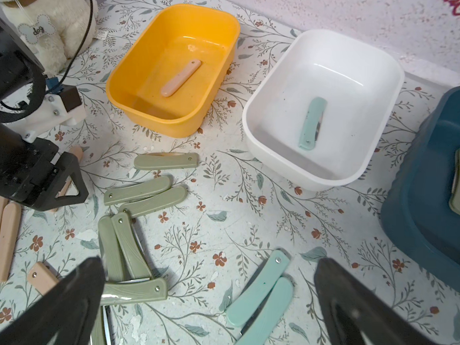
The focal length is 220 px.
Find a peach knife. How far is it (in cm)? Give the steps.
Location: (181, 78)
Edges: (162, 96), (198, 59)
Span in pixels = √((198 − 162)² + (96 − 59)²) = 52 px
Real span ≈ 10.1 cm
Distance from the camera = focal length × real span ÷ span in pixels = 220 × 10.1 ÷ 52 = 42.7 cm
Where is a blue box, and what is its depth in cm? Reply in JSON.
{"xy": [446, 260], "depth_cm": 21.5}
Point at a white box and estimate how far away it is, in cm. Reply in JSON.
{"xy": [291, 170], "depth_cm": 27.7}
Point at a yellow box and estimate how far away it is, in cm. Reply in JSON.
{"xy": [173, 129], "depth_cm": 33.0}
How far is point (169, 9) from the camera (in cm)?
43.1
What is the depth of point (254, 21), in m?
0.50
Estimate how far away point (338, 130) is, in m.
0.36
